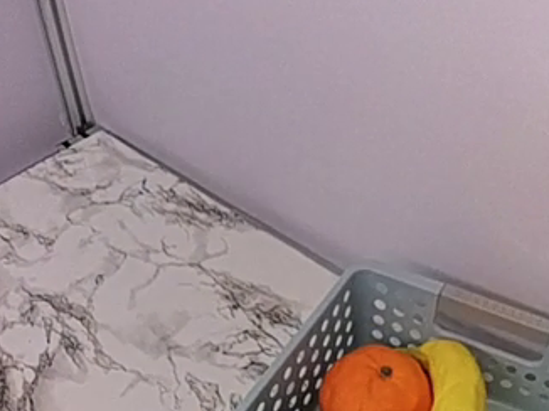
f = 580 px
farther from lens, point <81, 204> or point <31, 283>: Point <81, 204>
farther from lens, point <90, 261> or point <499, 160>: Point <90, 261>
farther from lens, point <309, 192> or point <184, 211>: Point <184, 211>
point <519, 184> depth value: 347 millimetres
Euclidean point <184, 211>–point <519, 184>: 355 millimetres
